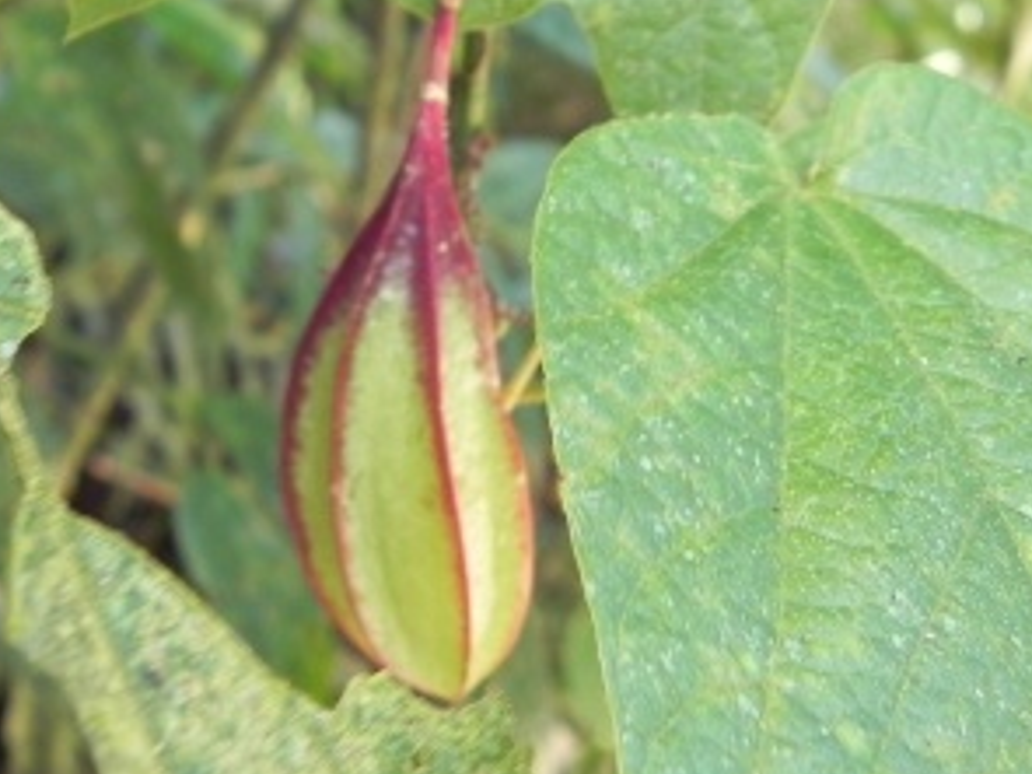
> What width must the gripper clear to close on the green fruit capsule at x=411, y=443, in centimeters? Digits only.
1.7
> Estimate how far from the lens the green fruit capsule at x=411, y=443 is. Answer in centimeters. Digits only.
21.8
